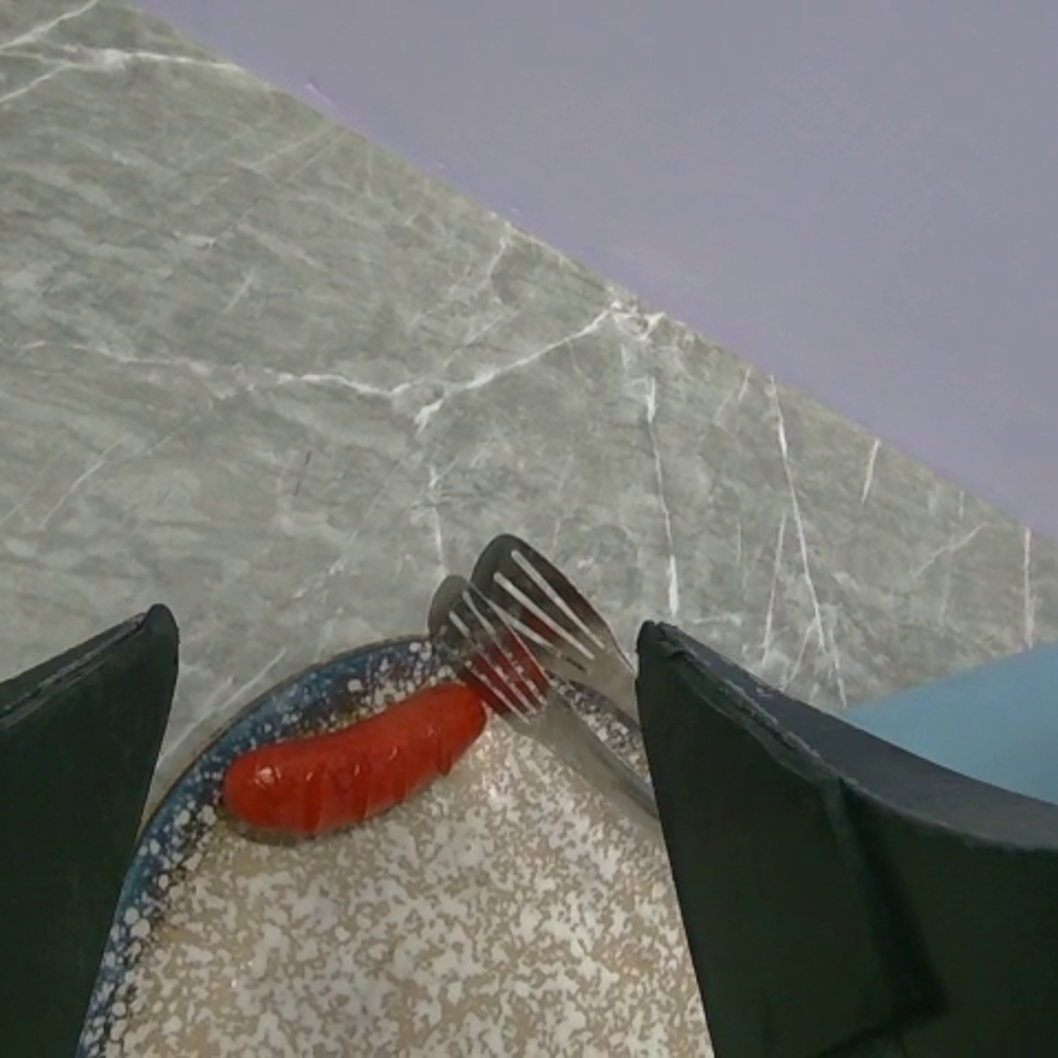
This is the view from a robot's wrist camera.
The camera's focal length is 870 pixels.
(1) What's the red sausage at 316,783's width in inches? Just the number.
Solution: 1.2
